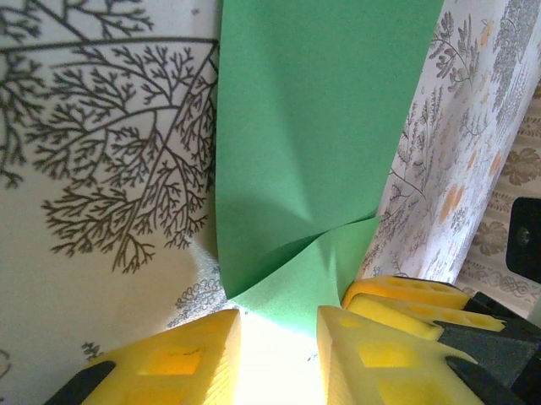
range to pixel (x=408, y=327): 13.1 cm
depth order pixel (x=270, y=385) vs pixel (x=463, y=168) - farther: Pixel (x=463, y=168)
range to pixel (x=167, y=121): 6.1 cm
